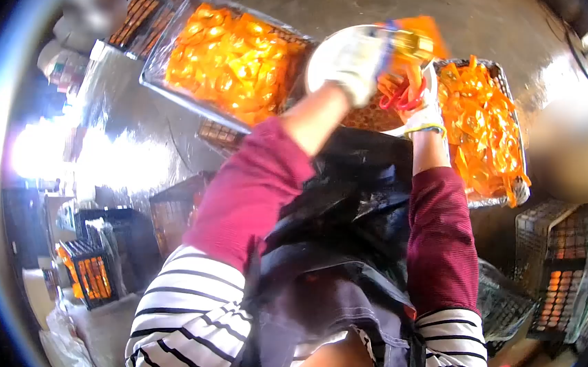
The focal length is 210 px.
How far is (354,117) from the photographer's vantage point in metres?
0.668

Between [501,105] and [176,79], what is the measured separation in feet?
3.185

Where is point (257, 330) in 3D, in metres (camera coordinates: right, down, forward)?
(-0.034, 0.126, 0.149)

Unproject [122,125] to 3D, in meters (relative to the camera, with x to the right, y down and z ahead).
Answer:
(-1.590, -0.512, 1.414)

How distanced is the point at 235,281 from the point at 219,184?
11.0cm

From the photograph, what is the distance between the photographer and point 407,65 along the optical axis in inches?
12.24

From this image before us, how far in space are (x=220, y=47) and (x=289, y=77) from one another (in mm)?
229

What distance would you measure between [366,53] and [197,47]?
518mm

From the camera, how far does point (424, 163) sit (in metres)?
0.280

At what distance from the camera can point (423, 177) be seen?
0.263 m

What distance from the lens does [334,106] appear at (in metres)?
0.253

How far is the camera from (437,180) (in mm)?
244

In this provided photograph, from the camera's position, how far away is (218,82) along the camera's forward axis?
0.524 metres

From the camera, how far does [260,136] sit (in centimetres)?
24.2

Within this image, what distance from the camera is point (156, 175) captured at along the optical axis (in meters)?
1.185

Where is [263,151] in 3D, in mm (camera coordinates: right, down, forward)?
(-36, -37, 246)
